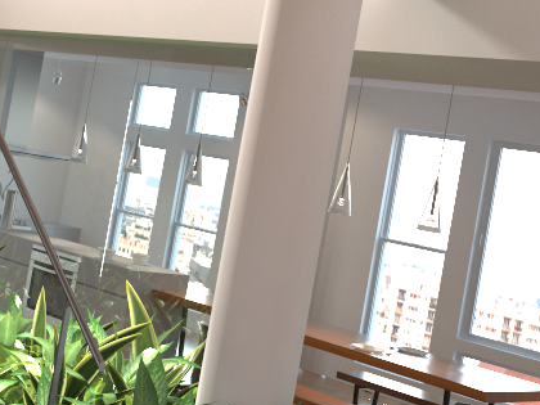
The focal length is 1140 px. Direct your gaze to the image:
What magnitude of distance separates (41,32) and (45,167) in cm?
75

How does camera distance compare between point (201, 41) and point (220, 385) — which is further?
point (201, 41)

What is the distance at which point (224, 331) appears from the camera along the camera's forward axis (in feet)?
12.6

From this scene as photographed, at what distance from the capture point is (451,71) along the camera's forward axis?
4.82 m

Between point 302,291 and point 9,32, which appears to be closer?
point 302,291

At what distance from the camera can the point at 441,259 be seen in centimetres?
998

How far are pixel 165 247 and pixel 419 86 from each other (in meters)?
3.38

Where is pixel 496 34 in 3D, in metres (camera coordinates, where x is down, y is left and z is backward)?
(-0.62, -0.82, -4.22)

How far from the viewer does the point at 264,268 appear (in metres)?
3.79

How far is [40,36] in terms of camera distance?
633 centimetres

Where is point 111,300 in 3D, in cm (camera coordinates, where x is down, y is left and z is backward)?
(49, 79, -569)

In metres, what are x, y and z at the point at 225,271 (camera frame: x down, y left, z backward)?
(0.23, 0.15, -3.87)

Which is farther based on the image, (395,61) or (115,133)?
(115,133)

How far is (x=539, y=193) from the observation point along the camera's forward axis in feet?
31.0

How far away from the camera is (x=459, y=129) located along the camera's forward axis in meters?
9.89

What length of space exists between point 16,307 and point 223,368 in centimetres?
229

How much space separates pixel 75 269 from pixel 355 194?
16.4 ft

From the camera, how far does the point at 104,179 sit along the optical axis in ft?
19.1

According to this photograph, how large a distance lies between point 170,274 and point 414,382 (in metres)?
4.97

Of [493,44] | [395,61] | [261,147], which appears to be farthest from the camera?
[395,61]

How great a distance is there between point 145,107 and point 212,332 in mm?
2053

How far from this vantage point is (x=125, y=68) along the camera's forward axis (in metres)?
5.81

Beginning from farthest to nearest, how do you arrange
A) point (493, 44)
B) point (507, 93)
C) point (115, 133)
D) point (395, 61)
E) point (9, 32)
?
point (507, 93), point (9, 32), point (115, 133), point (395, 61), point (493, 44)
